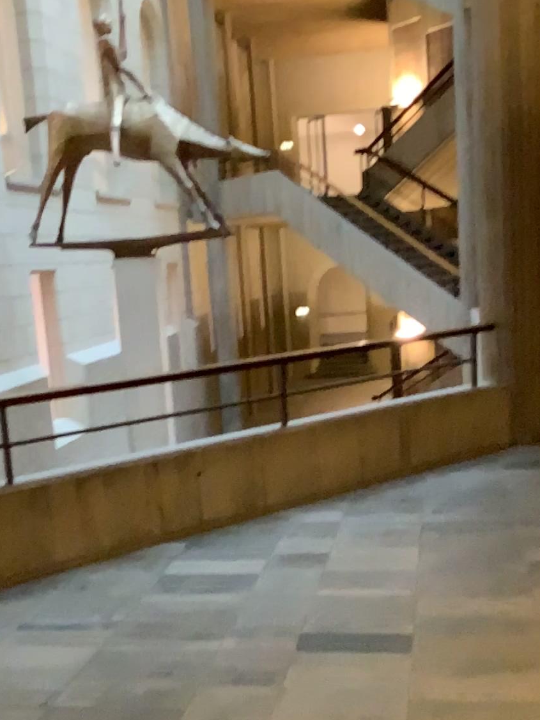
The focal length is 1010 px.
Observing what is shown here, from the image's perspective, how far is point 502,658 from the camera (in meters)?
3.68

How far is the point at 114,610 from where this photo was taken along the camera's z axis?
4461 millimetres

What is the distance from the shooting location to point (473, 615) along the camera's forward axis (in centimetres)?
413

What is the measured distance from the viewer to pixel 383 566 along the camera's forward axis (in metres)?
4.80

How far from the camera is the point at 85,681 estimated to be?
3686mm
